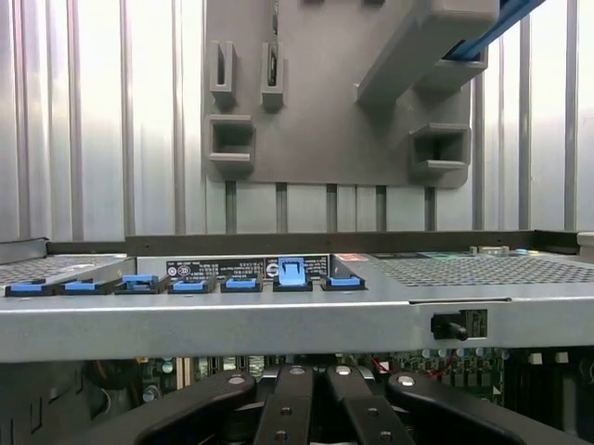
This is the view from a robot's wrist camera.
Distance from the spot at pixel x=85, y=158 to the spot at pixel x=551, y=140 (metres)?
About 0.378 m

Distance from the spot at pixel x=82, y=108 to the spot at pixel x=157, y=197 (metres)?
About 0.091 m

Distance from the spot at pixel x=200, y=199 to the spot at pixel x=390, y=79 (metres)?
About 0.164 m

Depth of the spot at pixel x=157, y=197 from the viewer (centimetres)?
About 28.6 cm

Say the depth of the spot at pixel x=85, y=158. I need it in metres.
About 0.283 m

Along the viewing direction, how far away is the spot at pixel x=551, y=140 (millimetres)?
About 300 mm

